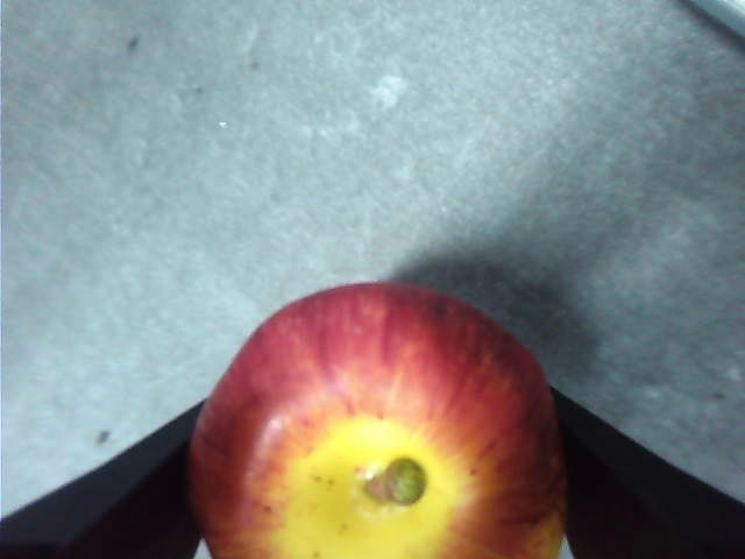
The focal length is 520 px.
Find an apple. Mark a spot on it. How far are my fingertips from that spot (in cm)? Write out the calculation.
Where the fingertips would meet: at (385, 404), depth ~ 12.3 cm
Apple: at (378, 425), depth ~ 7.7 cm
Forward = object depth - fingertip depth = 7.7 - 12.3 = -4.6 cm
Right of the fingertips ~ -0.1 cm
Down from the fingertips ~ -0.8 cm
Straight-line distance = sqrt(forward**2 + right**2 + down**2) = sqrt((-4.6)**2 + (-0.1)**2 + (-0.8)**2) = 4.7 cm
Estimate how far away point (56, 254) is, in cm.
16.6
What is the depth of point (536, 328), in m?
0.14
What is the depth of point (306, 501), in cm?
7.7
